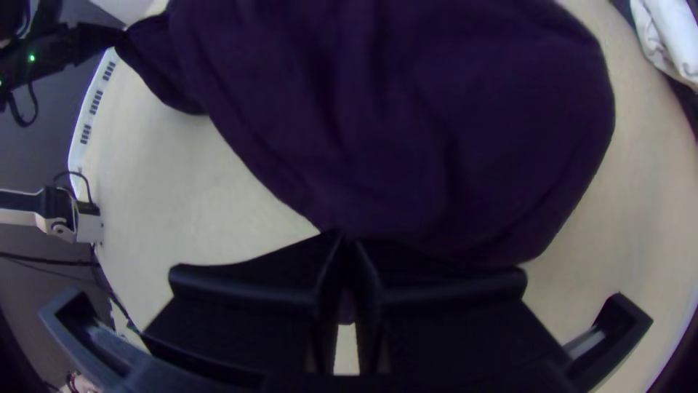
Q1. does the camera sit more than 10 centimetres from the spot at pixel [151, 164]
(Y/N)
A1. Y

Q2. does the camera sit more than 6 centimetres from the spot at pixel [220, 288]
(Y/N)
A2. N

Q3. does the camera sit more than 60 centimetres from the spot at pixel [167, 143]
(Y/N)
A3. N

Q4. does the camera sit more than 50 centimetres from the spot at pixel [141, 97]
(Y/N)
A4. N

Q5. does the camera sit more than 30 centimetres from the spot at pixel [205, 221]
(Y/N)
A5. N

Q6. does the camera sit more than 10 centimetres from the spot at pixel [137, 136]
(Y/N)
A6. Y

